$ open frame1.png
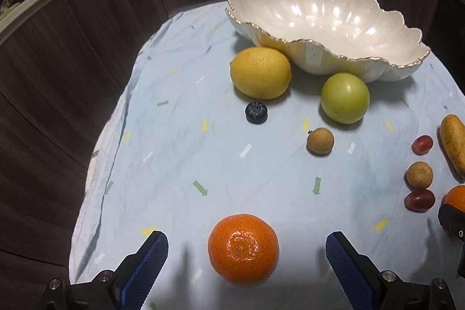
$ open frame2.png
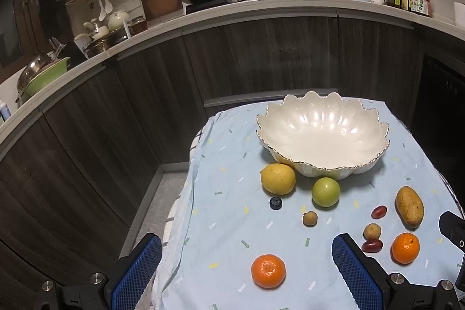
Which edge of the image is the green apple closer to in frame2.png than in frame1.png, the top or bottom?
bottom

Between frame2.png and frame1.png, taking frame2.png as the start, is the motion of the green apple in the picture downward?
no

